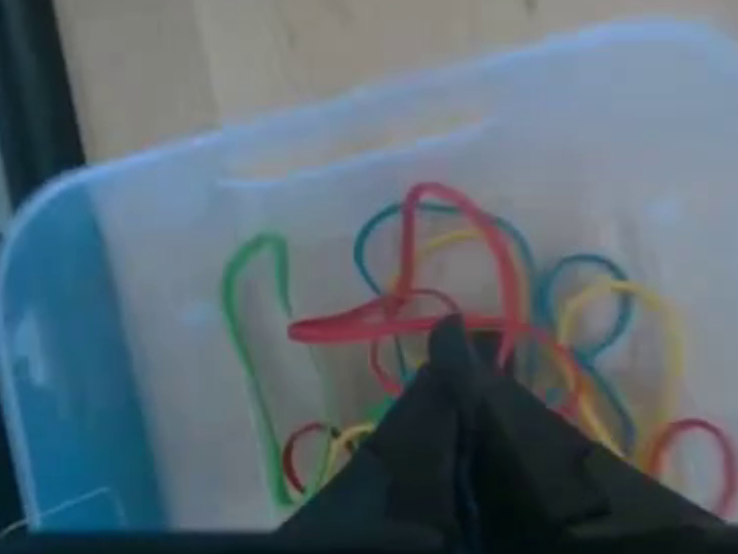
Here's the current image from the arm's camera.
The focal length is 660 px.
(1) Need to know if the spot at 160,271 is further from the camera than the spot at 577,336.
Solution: Yes.
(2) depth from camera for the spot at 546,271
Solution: Approximately 17.7 cm.
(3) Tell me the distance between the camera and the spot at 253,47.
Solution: Approximately 19.5 cm.
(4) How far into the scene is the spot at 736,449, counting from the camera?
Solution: Approximately 16.7 cm.
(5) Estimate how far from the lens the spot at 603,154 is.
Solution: Approximately 17.4 cm.
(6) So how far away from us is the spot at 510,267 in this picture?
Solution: Approximately 17.7 cm.
